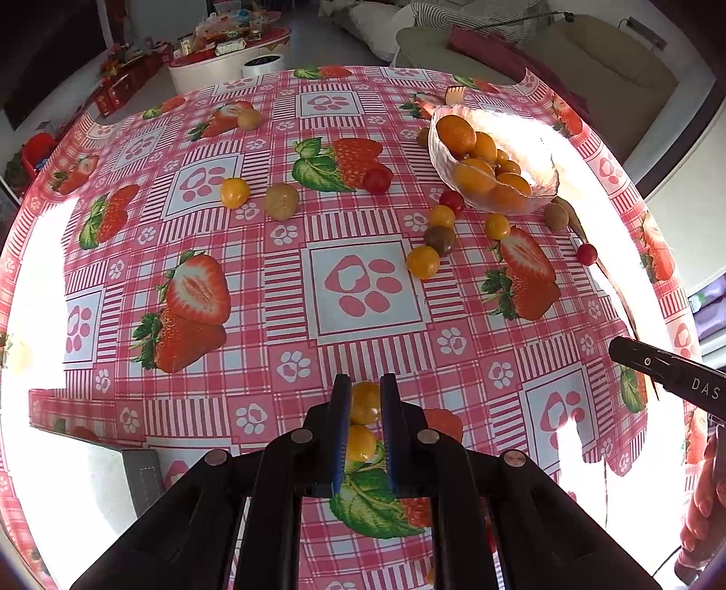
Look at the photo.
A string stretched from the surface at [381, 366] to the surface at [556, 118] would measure 468 mm.
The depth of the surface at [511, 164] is 219 mm.
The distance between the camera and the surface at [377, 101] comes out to 272 mm.
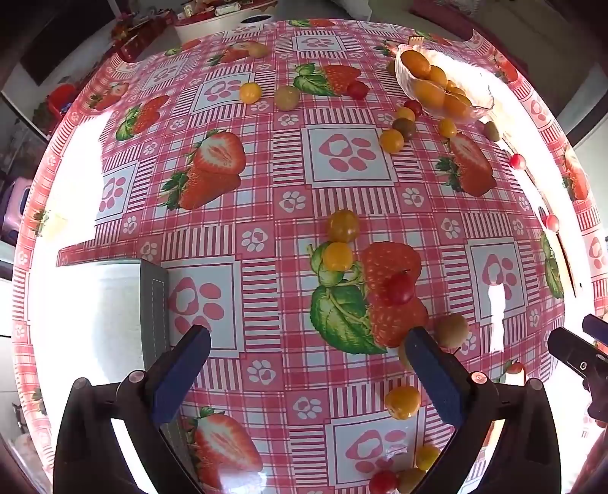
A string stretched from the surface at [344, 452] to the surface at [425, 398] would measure 73 mm.
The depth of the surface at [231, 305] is 157 mm.
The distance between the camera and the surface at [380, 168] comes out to 181 mm.
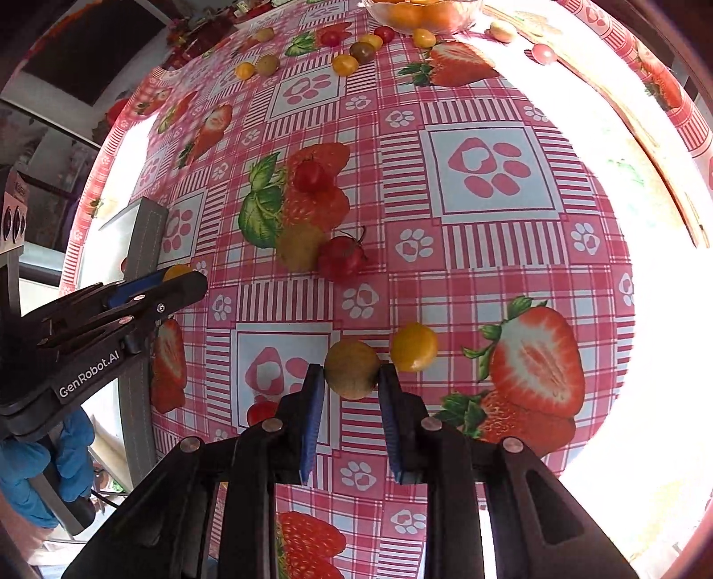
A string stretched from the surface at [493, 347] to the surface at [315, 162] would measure 144 mm.
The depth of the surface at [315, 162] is 152 mm.
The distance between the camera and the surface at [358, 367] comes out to 113 mm.
